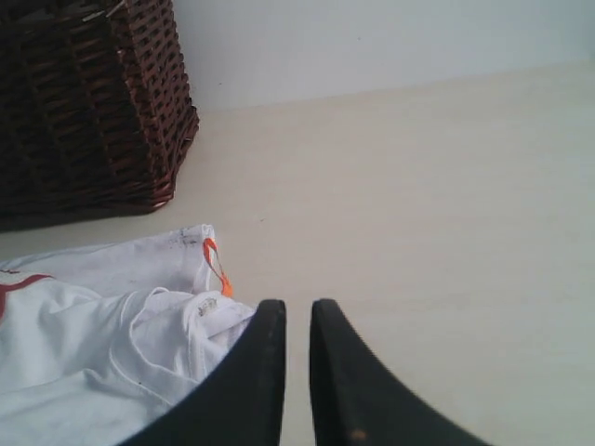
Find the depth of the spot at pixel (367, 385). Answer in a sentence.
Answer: The camera is 0.078 m from the spot at pixel (367, 385).
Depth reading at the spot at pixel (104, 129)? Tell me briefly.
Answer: Roughly 0.440 m.
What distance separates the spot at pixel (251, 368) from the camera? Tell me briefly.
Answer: Looks like 0.082 m.
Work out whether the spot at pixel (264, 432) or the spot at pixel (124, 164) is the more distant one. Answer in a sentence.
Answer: That's the spot at pixel (124, 164).
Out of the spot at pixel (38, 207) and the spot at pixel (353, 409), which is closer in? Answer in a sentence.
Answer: It looks like the spot at pixel (353, 409) is nearer.
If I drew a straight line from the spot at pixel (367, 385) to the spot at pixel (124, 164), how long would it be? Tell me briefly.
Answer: About 0.433 m.
